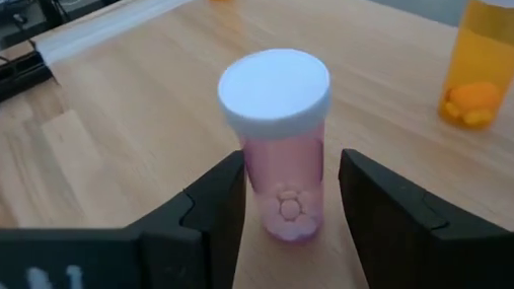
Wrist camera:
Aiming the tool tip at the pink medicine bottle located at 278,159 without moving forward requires 7 mm to the left and 13 mm up.
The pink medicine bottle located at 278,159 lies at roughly 85 mm from the camera.
